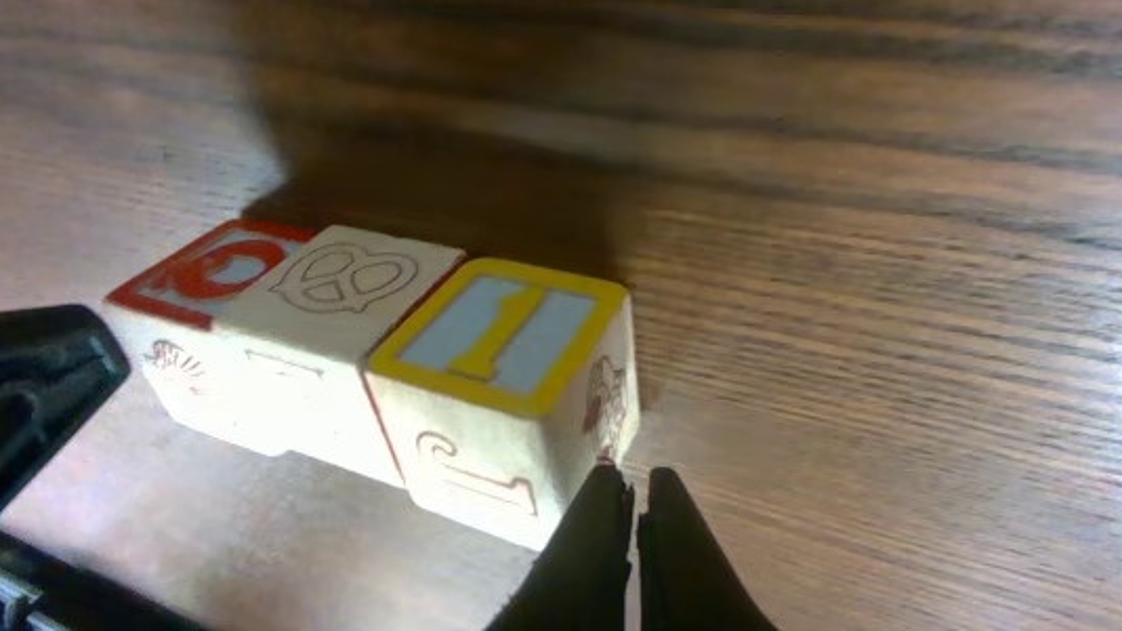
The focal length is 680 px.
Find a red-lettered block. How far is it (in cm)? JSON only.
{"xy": [162, 308], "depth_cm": 11.5}
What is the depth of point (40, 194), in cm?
17.3
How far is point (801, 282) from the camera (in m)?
0.095
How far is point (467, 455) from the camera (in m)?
0.097
